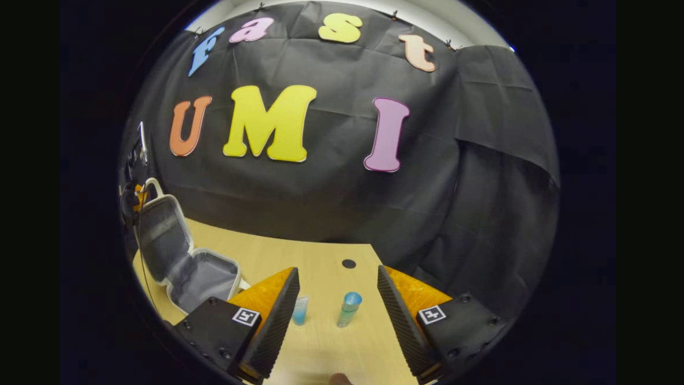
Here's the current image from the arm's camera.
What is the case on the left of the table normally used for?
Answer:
It is normally used for storing and carrying things.
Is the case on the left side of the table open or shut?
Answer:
The case is open.
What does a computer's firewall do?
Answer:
Blocks unwanted network traffic
The spot at <348, 308> is how far from the camera, in mm?
Answer:
324 millimeters
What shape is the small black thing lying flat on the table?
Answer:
Round, like a disc
